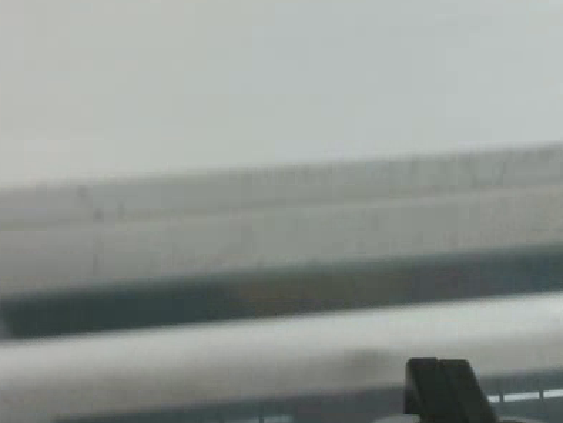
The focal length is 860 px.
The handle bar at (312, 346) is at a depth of 0.236 m.
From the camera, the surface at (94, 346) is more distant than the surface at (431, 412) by 0.091 m.
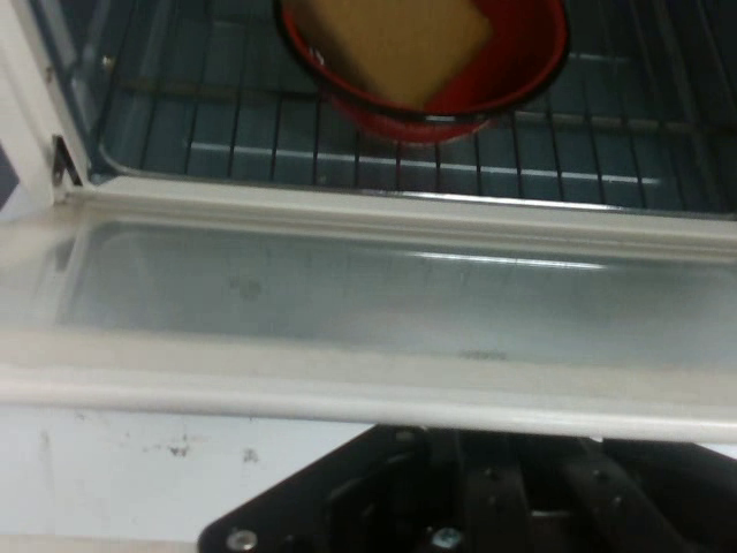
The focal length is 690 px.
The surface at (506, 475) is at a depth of 0.114 m.
